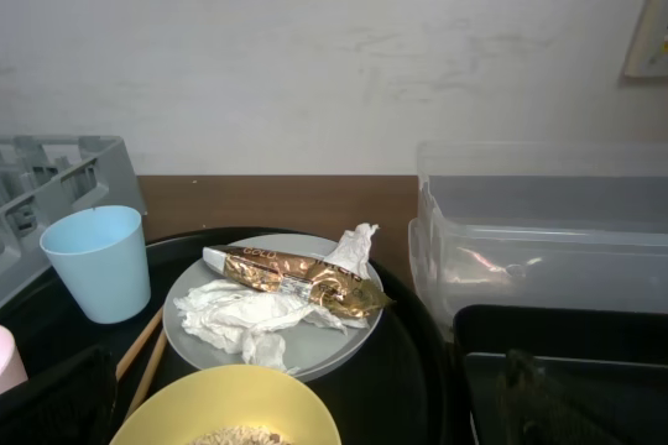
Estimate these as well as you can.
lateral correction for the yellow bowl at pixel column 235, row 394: Left
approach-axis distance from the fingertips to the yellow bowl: 111 mm
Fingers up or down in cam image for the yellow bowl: Down
